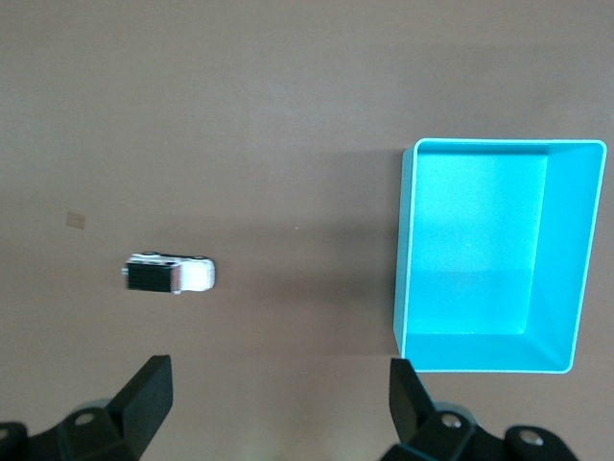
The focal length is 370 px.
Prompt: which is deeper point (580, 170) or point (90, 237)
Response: point (90, 237)

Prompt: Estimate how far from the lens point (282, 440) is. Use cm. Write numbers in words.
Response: sixty-five centimetres

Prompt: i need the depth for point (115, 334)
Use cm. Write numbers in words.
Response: sixty-two centimetres

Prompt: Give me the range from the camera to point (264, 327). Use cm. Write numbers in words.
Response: sixty-one centimetres

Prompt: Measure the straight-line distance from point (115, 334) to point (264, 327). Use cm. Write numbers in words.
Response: twenty-five centimetres

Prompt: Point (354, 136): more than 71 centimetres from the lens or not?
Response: nope

